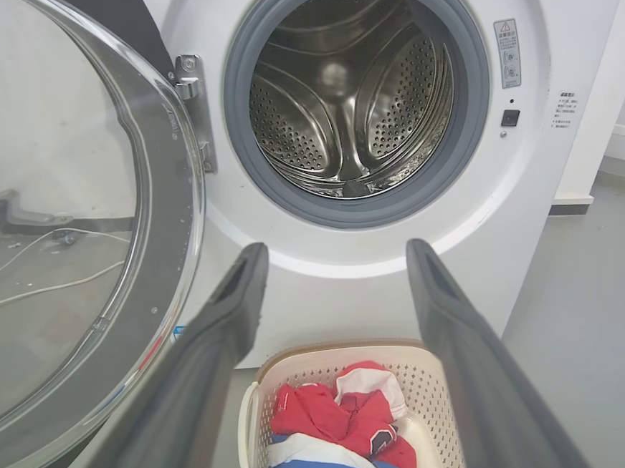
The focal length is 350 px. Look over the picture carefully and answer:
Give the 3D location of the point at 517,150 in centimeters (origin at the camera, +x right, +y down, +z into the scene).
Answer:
(29.3, -12.1, 47.0)

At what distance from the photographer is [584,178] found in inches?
45.31

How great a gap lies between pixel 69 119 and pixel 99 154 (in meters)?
0.035

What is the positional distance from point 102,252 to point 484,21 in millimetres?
478

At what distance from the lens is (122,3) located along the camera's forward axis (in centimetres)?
30.3

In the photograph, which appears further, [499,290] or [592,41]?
[499,290]

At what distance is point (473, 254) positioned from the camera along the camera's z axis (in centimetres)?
54.3

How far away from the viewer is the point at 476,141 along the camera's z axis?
46.3 cm

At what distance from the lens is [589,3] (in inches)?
14.07

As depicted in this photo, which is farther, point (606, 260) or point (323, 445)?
point (606, 260)

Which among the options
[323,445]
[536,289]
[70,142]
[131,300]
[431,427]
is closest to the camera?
[70,142]

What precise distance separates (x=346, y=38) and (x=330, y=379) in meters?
0.670

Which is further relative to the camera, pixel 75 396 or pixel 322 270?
pixel 322 270

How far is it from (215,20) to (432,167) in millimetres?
337

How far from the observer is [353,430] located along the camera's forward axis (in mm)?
504

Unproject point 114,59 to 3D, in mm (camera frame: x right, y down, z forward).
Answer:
(-134, -119, 246)

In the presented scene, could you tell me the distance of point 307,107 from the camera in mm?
806

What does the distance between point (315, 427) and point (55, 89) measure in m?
0.462

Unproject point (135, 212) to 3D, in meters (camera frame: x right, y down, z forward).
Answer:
(-0.165, -0.021, 0.345)

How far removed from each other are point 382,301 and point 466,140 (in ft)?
0.959

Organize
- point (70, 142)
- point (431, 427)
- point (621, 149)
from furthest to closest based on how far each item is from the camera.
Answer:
point (621, 149)
point (431, 427)
point (70, 142)

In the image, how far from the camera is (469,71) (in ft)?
1.369

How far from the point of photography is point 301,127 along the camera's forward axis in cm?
83.0
